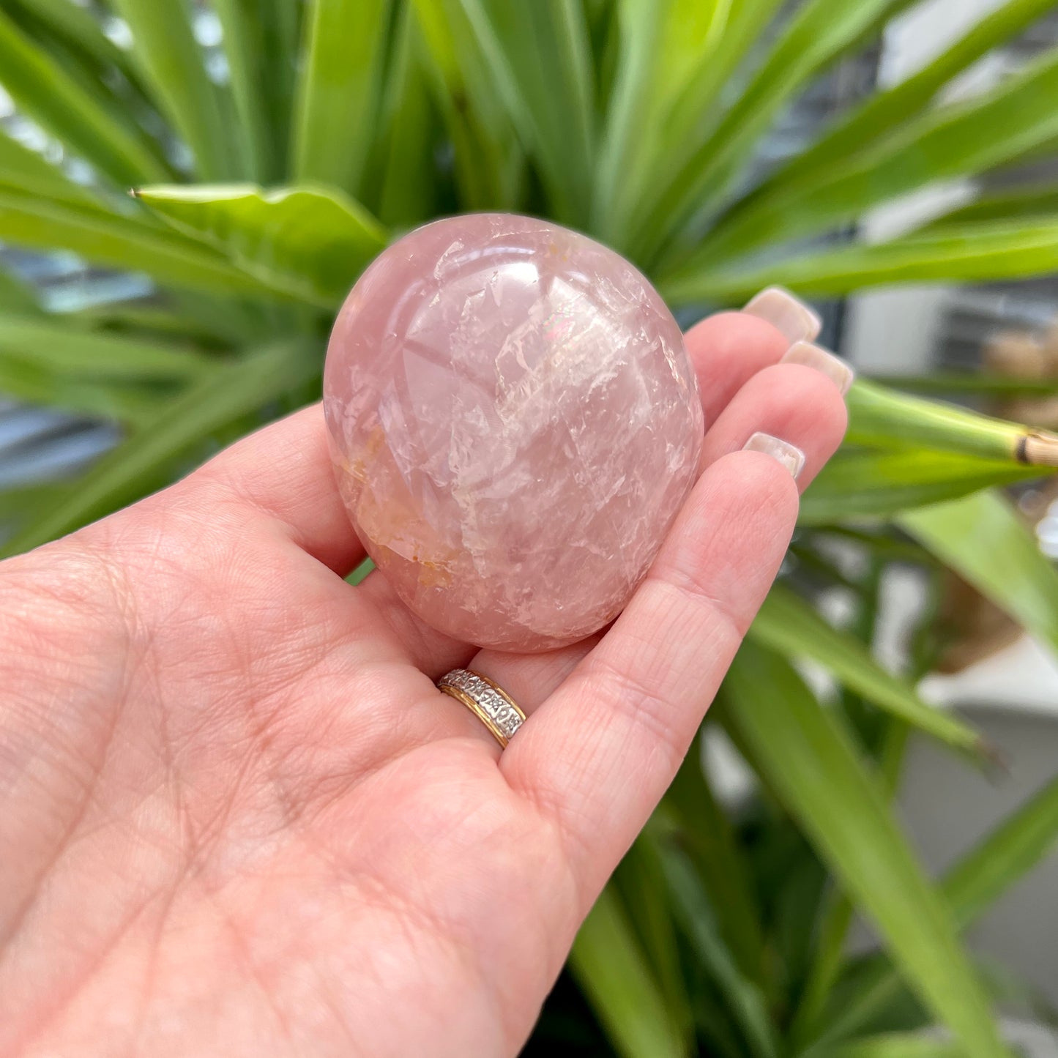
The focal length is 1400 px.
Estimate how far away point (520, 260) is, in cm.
19.5
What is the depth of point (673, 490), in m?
0.202
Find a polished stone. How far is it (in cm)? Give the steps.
Pixel: (511, 427)
Edge pixels: (476, 217), (546, 649)
Apparent size = sqrt((546 - 476)^2 + (649 - 217)^2) = 438 px
True size: about 6.1 cm
Distance = focal length * true size / apparent size = 1400 * 6.1 / 438 = 19.5 cm
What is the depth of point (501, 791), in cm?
18.7
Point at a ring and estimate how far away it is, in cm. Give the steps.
Pixel: (485, 701)
Edge pixels: (447, 673), (516, 729)
Apparent size = sqrt((516 - 447)^2 + (729 - 673)^2) = 89 px
True size: about 1.3 cm
Distance = focal length * true size / apparent size = 1400 * 1.3 / 89 = 20.4 cm
